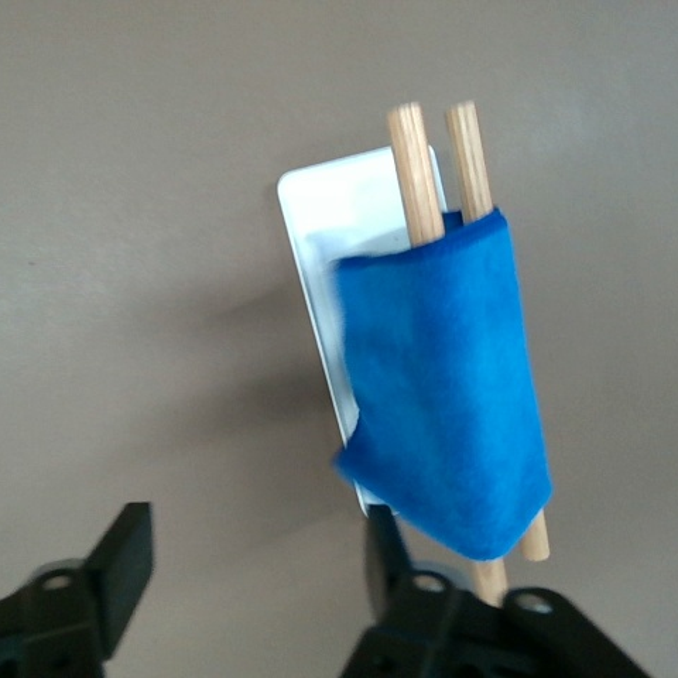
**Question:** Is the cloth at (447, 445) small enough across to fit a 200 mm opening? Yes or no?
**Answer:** Yes.

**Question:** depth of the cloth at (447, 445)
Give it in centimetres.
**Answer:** Estimated at 25.6 cm.

